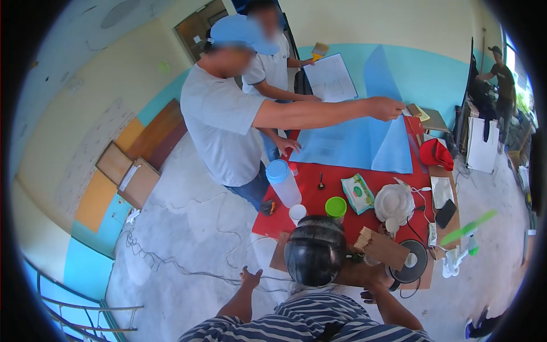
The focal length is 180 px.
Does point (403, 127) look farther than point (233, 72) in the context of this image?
Yes

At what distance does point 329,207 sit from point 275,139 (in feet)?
1.687

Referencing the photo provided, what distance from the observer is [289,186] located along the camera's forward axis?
756mm

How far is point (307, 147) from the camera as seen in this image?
1.082 metres

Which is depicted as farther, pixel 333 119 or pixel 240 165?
pixel 240 165

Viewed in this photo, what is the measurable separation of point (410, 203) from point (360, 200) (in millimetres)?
256

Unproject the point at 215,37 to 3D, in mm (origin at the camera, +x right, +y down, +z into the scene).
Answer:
(-213, -465, 436)

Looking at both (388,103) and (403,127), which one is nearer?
(388,103)

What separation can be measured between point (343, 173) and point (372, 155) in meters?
0.194

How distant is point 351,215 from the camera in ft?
2.424

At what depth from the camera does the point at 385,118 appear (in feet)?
1.444

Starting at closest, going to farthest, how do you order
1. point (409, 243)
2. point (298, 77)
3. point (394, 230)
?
point (409, 243)
point (394, 230)
point (298, 77)

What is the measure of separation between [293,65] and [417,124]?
979 millimetres

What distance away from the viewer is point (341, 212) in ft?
2.138

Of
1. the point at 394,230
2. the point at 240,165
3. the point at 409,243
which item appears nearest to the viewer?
the point at 409,243

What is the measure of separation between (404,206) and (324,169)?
0.471 m

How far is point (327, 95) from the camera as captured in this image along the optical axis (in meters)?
0.990

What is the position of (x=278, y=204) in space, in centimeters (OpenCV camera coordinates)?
(0.5, 16.6, 90.1)

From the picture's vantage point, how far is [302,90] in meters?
1.544

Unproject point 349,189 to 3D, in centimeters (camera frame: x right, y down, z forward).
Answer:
(35.3, 8.2, 79.9)

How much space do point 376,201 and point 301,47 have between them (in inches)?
57.49

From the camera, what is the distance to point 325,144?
106.1 centimetres

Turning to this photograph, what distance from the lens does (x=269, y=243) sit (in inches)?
58.85
